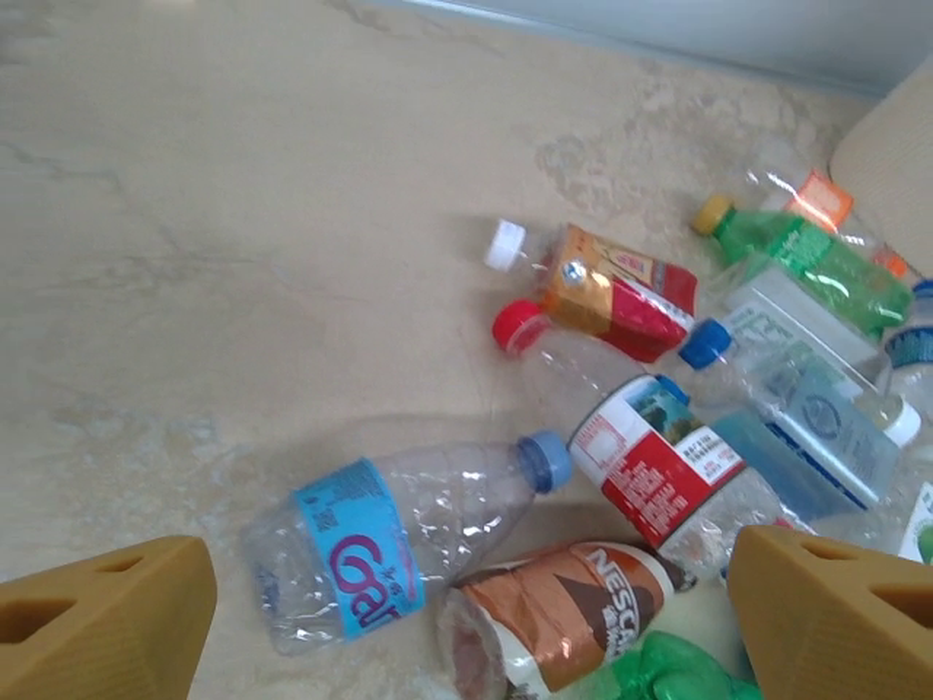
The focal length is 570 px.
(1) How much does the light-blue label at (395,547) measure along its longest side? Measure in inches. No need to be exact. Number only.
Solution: 3
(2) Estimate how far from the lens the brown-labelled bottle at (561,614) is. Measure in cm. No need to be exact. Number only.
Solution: 24
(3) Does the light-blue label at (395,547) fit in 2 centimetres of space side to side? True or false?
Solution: false
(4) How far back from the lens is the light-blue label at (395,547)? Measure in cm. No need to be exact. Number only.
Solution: 24
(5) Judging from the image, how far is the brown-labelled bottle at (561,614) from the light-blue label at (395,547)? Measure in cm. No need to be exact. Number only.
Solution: 8
